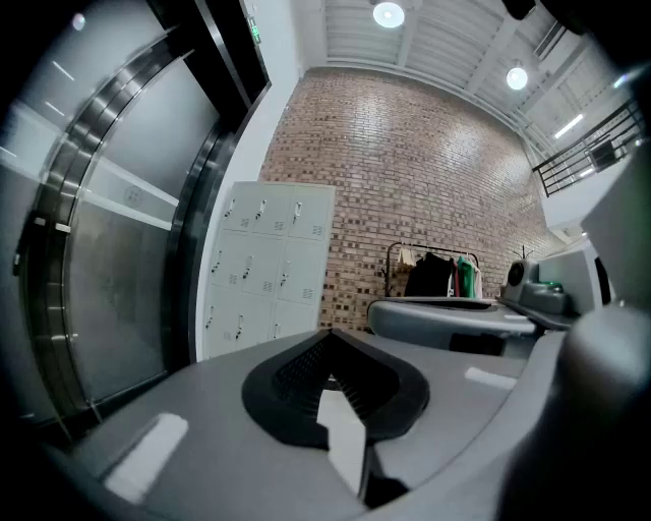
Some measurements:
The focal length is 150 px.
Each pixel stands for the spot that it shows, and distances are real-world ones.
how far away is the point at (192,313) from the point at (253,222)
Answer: 84.1 centimetres.
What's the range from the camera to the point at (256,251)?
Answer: 107.6 centimetres.
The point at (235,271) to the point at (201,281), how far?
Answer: 29.3 centimetres.
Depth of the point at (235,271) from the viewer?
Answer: 106.1 centimetres.
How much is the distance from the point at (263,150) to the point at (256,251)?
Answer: 140.2 centimetres.
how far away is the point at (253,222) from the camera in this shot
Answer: 110.5 centimetres.
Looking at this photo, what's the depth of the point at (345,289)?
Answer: 143.1 centimetres.
